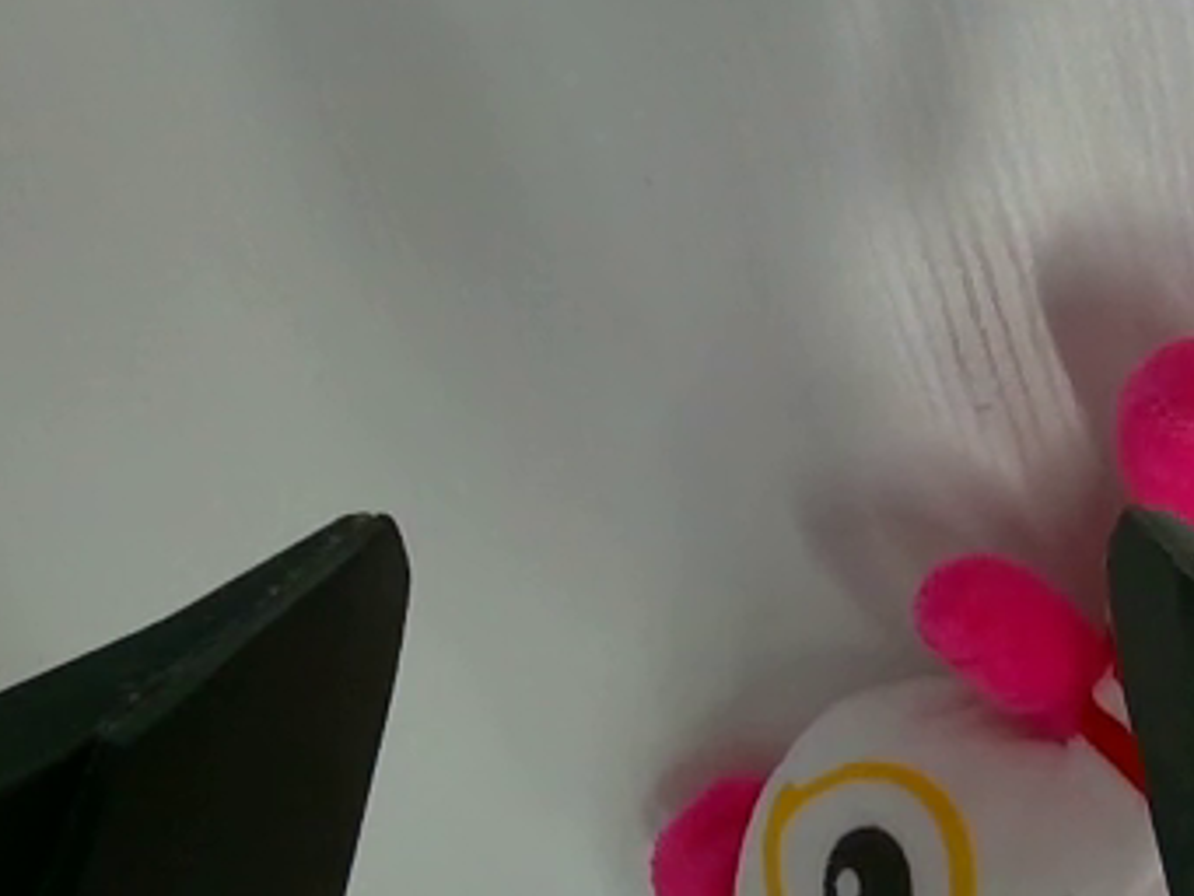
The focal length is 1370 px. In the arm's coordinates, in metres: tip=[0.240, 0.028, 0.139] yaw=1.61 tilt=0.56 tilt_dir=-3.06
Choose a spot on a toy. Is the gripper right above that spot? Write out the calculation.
Toy: at (940, 894)
Spot straight below the gripper: (775, 275)
Gap right in the image: about 0.030 m
Gap up in the image: about -0.096 m
Image right, in the arm's axes = (cos(yaw), sin(yaw)) = (cos(1.61), sin(1.61)) = (-0.039, 0.999)
Image up, in the arm's axes = (-sin(yaw), cos(yaw)) = (-0.999, -0.039)
Move = gap right * image right + gap up * image up = 0.030 * (-0.039, 0.999) + (-0.096) * (-0.999, -0.039) = (0.095, 0.034) m
Target = tip + move = (0.240, 0.028) + (0.095, 0.034) = (0.335, 0.062) m
Distance to move = sqrt(0.095^2 + 0.034^2) = 0.101 m
Lined up (within 0.02 m)? 0.101 >= 0.02, so no
